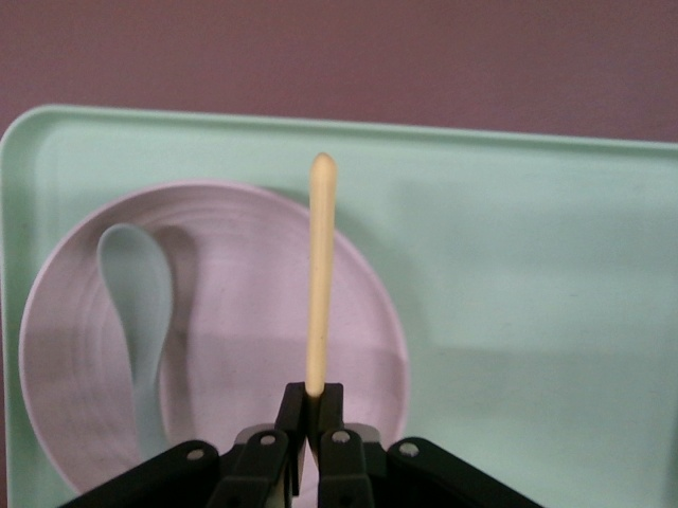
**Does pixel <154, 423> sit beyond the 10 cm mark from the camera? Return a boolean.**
True

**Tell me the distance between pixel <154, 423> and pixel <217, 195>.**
roughly 12.8 cm

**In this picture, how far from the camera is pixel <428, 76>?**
Somewhere near 20.6 cm.

